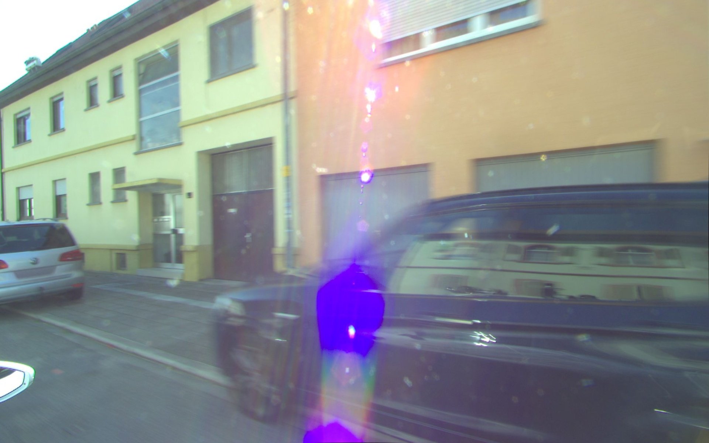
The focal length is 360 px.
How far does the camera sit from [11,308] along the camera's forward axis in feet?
22.8

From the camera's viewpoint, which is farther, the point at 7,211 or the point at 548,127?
the point at 7,211

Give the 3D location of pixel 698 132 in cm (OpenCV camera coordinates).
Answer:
(415, -112, 439)

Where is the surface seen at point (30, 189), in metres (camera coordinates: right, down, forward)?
(-13.50, -1.55, 15.06)

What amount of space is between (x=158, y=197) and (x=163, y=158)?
179 centimetres

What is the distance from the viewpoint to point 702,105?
14.3 feet

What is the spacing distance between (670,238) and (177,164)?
10257 mm

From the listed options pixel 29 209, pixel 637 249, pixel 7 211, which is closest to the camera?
pixel 637 249

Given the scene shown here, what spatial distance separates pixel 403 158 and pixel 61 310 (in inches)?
262

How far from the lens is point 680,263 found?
4.94 feet

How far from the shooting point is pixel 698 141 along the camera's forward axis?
14.4ft

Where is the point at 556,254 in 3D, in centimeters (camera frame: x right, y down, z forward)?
(99, 13, 179)

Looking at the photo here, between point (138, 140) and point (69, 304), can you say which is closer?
point (69, 304)

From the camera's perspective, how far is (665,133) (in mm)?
4546

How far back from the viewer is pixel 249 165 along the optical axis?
8876mm

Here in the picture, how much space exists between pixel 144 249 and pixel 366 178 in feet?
25.2

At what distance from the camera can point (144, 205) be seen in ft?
35.5

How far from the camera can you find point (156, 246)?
11.2 metres

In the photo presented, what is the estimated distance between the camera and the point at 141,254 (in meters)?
10.7

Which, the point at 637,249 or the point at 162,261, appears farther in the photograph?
the point at 162,261

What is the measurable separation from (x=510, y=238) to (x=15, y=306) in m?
9.13

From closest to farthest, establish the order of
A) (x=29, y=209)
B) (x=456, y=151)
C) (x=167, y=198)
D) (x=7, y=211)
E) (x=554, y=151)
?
1. (x=554, y=151)
2. (x=456, y=151)
3. (x=167, y=198)
4. (x=29, y=209)
5. (x=7, y=211)

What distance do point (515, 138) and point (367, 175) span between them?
2.67 metres
